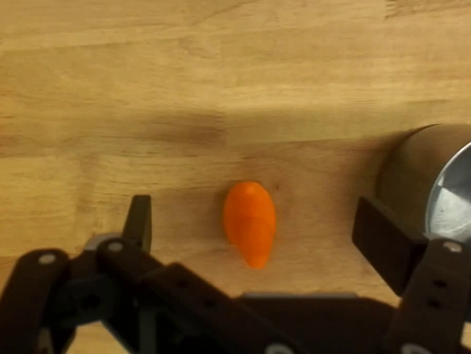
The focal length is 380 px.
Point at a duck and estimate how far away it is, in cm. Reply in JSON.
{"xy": [250, 219], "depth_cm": 25.6}
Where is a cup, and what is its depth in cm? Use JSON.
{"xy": [408, 172], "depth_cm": 23.1}
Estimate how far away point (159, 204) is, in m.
0.283
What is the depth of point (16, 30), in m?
0.270
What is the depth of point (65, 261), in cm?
10.7
